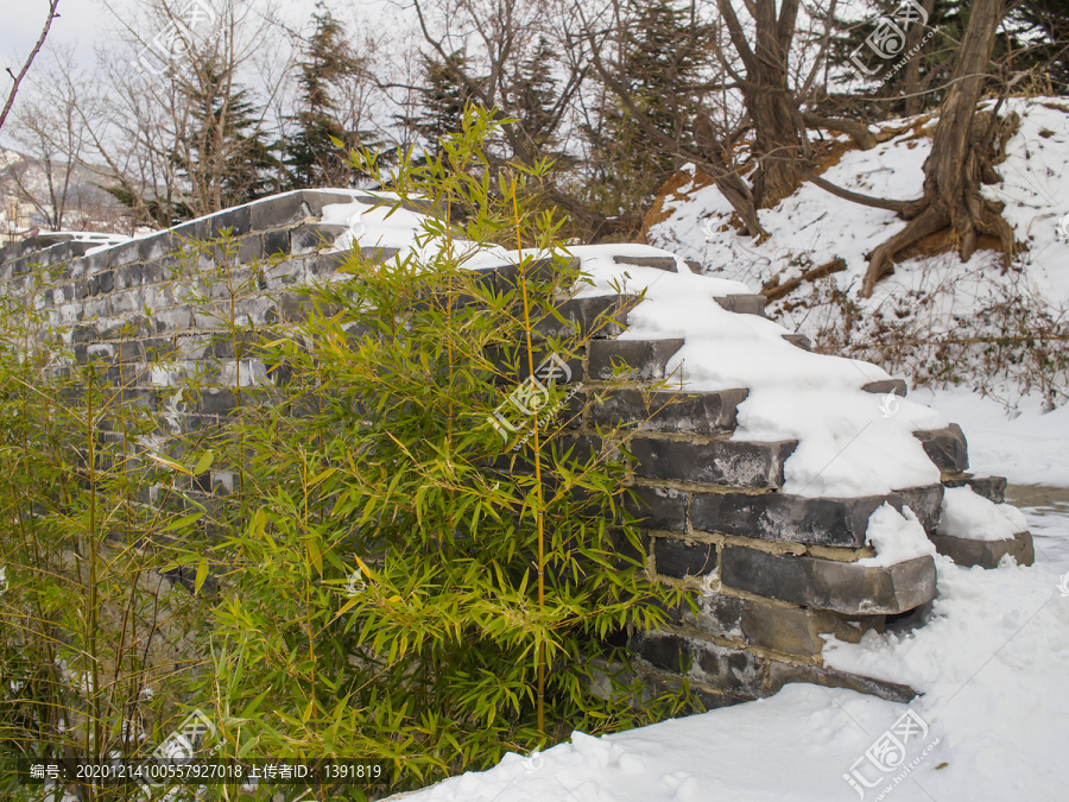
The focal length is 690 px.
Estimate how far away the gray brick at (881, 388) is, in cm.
234.6
